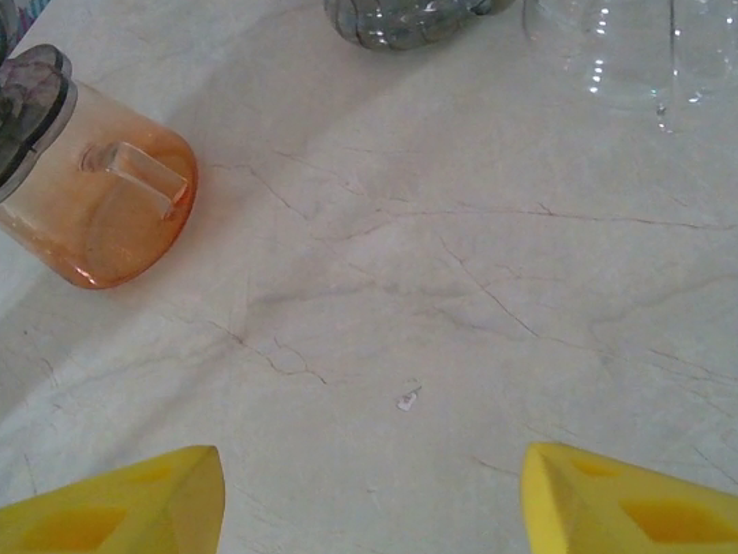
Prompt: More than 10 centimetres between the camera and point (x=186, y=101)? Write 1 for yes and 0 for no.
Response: 1

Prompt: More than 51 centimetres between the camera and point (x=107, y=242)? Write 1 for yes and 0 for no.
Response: 0

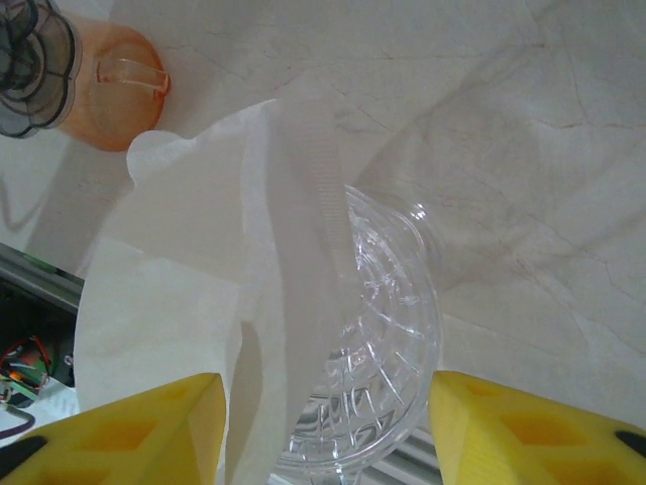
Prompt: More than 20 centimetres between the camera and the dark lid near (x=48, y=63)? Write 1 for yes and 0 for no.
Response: 1

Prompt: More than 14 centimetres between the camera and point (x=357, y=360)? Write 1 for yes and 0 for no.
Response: 1

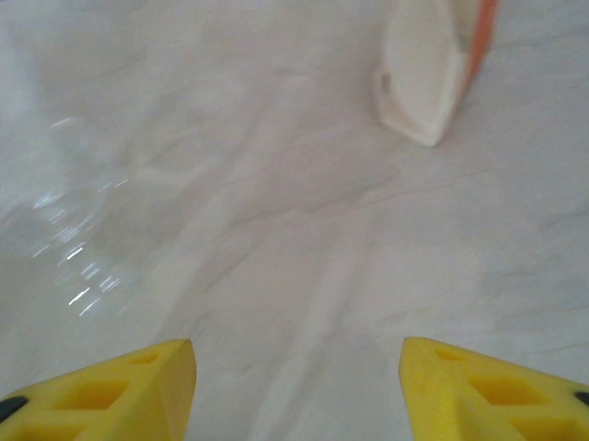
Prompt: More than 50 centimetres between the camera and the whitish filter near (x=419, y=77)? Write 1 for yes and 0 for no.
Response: 0

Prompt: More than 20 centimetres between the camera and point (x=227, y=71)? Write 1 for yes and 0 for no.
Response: 1

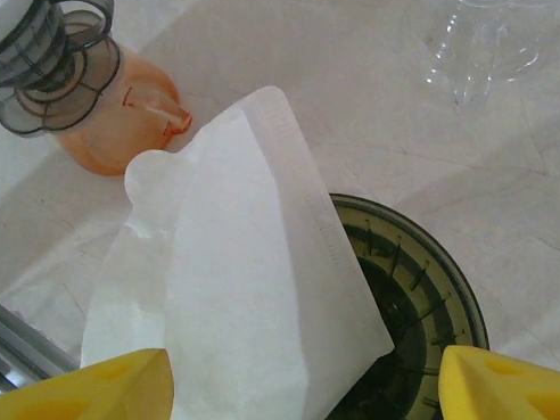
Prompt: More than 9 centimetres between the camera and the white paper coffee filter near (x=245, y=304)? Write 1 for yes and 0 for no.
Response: 1

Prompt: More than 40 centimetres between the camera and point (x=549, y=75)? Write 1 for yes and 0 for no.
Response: 0

